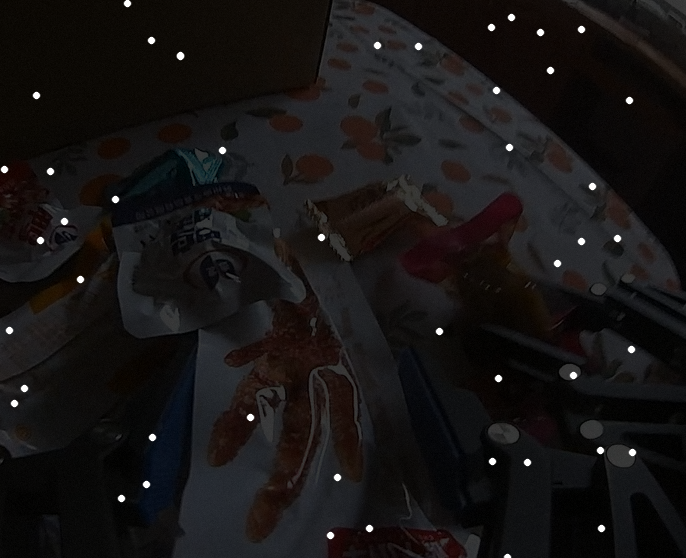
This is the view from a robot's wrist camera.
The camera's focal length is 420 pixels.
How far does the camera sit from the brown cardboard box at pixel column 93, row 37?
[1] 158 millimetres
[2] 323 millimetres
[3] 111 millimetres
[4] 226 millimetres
1
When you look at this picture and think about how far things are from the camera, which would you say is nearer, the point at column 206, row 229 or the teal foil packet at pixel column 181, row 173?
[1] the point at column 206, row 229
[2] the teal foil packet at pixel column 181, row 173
1
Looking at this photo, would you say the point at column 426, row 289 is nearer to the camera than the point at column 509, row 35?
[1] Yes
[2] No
1
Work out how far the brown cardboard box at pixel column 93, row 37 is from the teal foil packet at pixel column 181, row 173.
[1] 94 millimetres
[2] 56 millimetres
1
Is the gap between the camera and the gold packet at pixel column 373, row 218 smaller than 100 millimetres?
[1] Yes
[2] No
2
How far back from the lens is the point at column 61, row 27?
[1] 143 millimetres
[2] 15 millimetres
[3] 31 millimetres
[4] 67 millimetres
1
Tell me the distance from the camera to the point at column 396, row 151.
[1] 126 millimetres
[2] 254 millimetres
2
